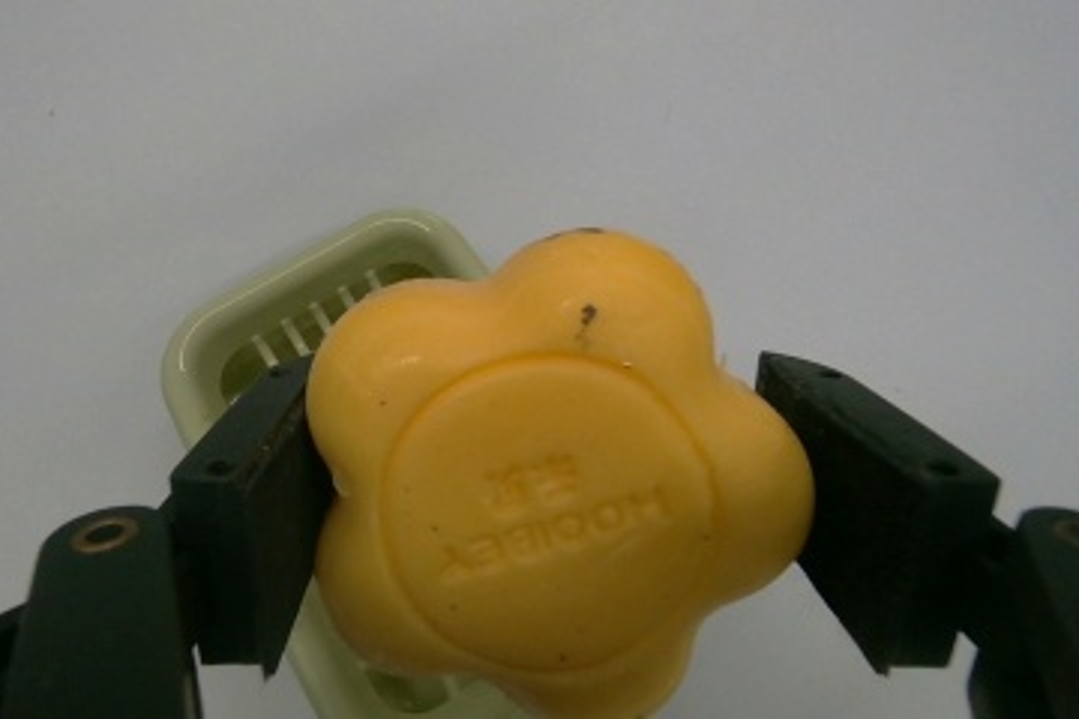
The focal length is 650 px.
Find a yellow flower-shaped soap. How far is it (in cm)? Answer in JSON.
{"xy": [576, 477], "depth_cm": 6.9}
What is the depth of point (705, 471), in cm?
7.0
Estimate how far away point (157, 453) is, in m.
0.18
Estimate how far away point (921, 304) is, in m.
0.19
